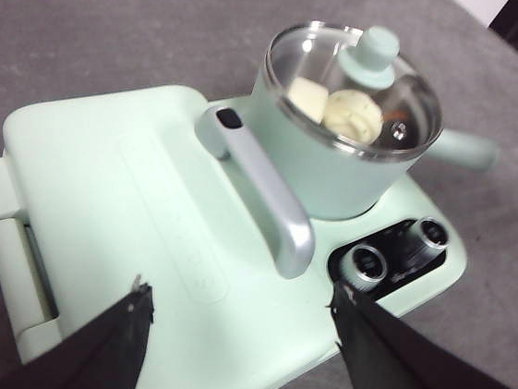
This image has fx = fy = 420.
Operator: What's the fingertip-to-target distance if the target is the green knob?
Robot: around 25.8 cm
